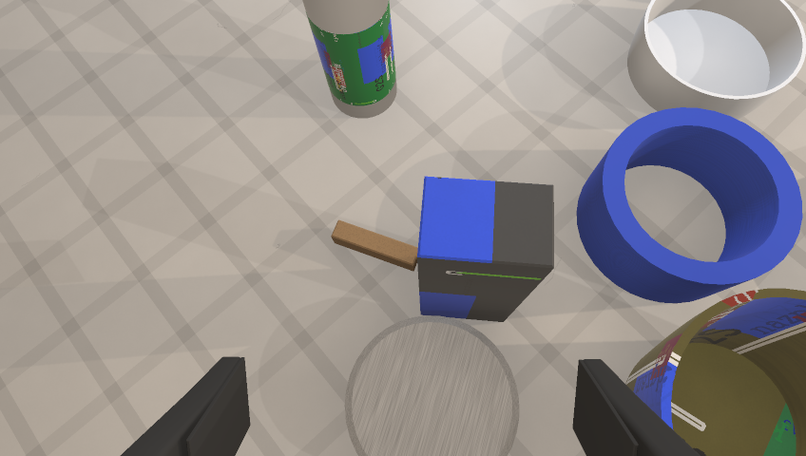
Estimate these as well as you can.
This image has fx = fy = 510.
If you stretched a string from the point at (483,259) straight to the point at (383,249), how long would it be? 122 mm
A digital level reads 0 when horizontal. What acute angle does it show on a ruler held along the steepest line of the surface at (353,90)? 90°
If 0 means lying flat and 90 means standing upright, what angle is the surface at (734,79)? 0°
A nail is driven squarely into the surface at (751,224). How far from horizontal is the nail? 0°
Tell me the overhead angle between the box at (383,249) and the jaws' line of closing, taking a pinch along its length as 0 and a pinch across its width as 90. 20°
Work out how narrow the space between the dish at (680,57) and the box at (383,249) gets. 179 mm
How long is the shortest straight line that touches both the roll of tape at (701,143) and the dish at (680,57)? 21 mm
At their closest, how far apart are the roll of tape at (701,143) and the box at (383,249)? 96 mm
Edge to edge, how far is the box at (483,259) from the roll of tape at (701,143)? 49 mm
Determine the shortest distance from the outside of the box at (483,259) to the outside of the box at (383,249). 4 mm
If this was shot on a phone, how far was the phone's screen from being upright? 71°
